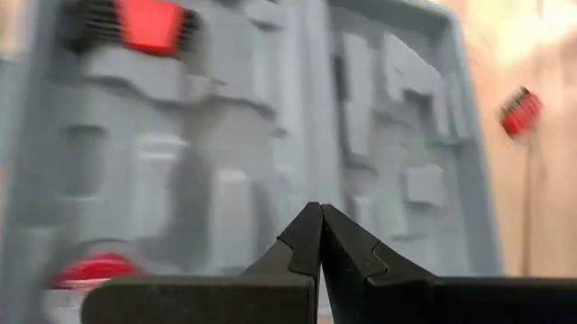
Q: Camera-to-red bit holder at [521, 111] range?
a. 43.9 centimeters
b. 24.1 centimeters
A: b. 24.1 centimeters
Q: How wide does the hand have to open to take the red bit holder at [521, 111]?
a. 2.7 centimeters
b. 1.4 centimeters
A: a. 2.7 centimeters
